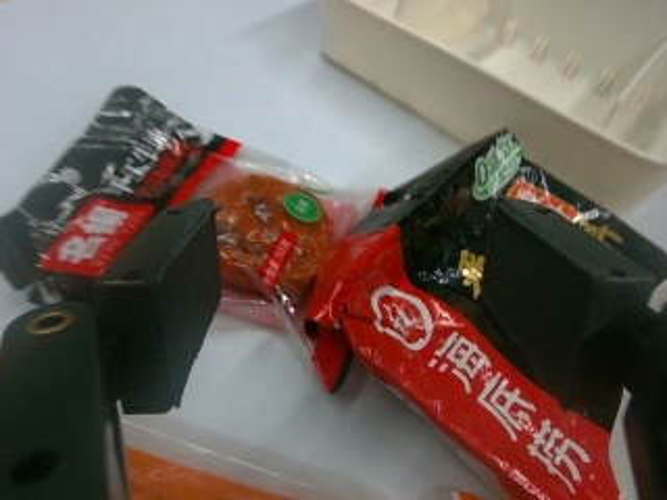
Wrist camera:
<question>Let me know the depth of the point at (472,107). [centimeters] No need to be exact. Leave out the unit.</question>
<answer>24</answer>
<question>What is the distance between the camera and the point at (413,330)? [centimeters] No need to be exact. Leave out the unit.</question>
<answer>16</answer>
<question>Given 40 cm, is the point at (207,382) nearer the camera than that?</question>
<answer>yes</answer>
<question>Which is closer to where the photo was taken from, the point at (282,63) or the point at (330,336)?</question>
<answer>point at (330,336)</answer>
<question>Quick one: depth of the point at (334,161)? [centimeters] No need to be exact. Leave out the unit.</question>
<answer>25</answer>
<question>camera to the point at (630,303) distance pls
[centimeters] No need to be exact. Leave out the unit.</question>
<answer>8</answer>
